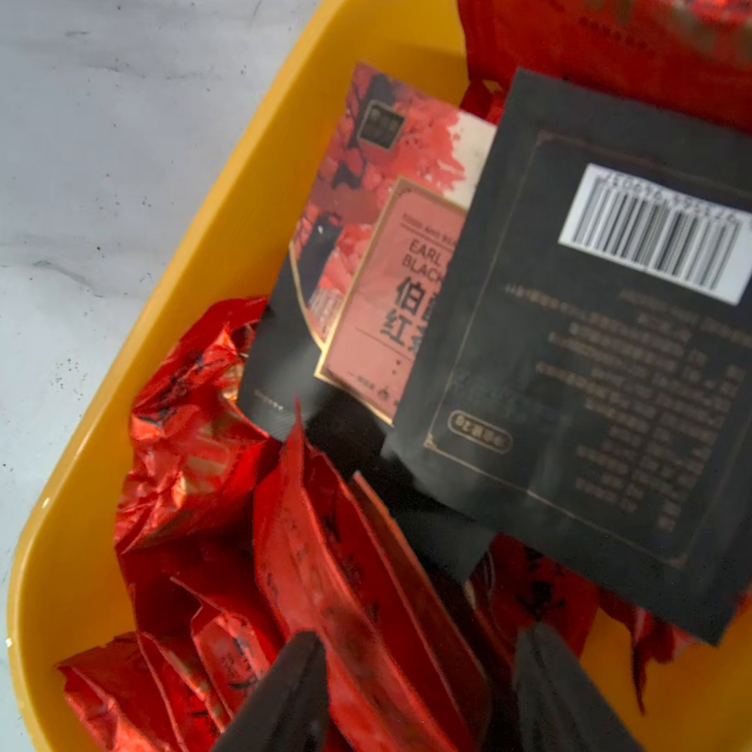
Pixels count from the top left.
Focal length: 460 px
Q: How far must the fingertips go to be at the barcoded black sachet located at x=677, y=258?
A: It measures 0.089 m.
